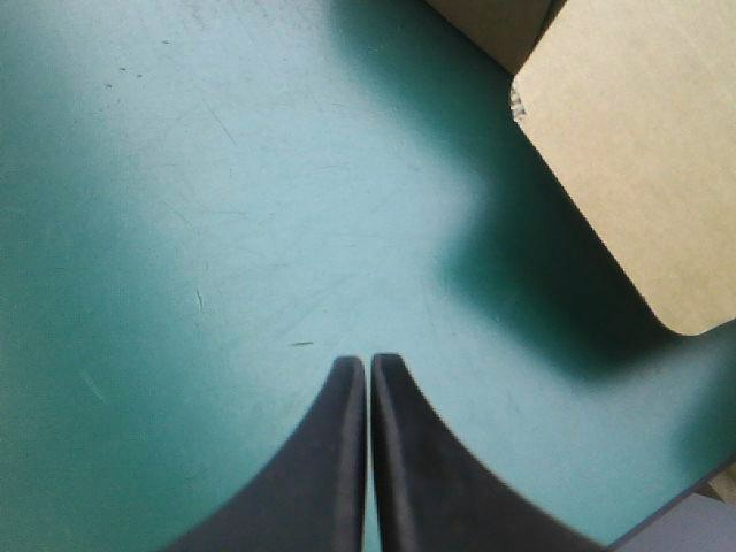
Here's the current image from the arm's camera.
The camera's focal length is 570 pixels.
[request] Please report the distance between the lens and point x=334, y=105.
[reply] About 12.2 inches.
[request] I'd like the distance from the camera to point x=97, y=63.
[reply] About 12.2 inches.
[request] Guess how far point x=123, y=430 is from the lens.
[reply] About 9.0 inches.
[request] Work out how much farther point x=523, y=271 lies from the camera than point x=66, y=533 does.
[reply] About 2.4 inches.
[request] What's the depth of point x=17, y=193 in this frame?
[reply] About 10.7 inches.
